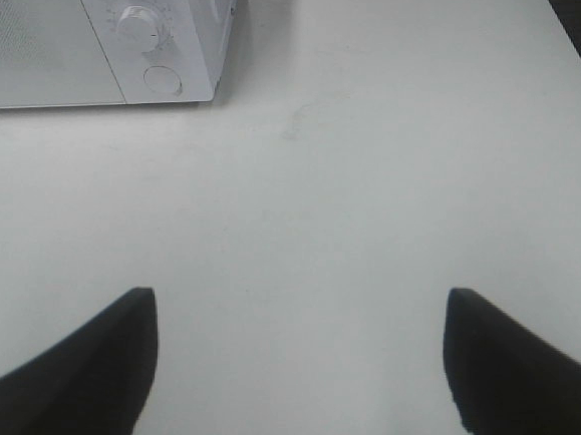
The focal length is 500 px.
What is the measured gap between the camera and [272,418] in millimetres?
342

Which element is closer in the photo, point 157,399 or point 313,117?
point 157,399

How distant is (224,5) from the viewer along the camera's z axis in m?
0.56

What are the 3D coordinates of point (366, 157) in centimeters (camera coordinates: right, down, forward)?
(7.3, -5.7, 47.7)

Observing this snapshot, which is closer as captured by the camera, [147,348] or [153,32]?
[147,348]

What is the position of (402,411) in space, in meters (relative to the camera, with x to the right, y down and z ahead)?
(0.074, 0.127, 0.337)

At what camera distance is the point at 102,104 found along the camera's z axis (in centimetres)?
53.2

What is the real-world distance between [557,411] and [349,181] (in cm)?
38.9

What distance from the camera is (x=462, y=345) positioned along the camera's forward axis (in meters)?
0.11

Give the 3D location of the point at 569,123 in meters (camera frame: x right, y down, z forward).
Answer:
(0.274, -0.092, 0.487)

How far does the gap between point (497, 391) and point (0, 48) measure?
53.2cm

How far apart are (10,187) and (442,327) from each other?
41.3 centimetres

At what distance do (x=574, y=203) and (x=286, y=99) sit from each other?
294 millimetres

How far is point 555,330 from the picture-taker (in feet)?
1.19

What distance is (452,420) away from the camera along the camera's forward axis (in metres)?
0.33

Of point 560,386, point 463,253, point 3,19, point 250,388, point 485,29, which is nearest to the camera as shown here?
point 560,386

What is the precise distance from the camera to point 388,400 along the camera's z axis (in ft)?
1.12

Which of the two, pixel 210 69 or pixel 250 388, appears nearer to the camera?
pixel 250 388

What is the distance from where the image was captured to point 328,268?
40.7cm

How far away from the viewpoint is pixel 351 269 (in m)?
0.40

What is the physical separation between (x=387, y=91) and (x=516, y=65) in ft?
0.49

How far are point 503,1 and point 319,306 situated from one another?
19.18 inches

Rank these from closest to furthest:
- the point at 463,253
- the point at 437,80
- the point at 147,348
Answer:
the point at 147,348 < the point at 463,253 < the point at 437,80
